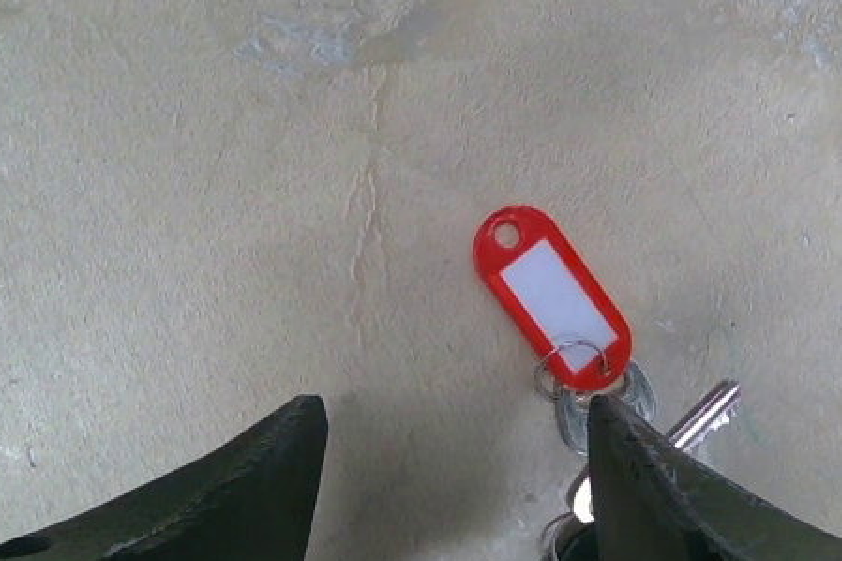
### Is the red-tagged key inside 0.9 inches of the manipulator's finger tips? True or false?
false

